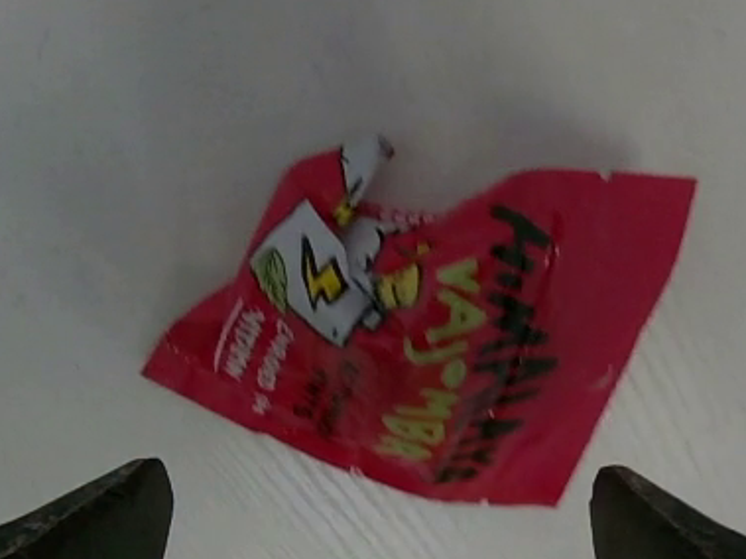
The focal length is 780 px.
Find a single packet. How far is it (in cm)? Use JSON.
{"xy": [430, 337], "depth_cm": 14.3}
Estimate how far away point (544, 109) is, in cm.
16.0
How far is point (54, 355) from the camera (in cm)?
17.8
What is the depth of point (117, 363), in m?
0.18
